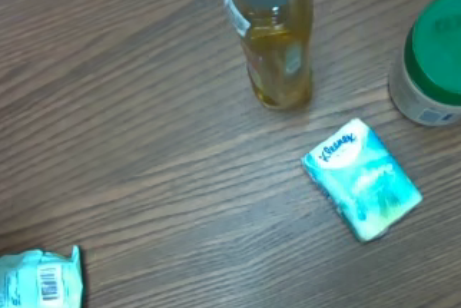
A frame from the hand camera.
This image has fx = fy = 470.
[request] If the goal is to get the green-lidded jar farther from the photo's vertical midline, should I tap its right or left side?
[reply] Left.
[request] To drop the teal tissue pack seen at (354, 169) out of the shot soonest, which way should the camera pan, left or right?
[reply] Left.
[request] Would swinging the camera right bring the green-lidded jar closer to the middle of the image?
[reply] Yes.
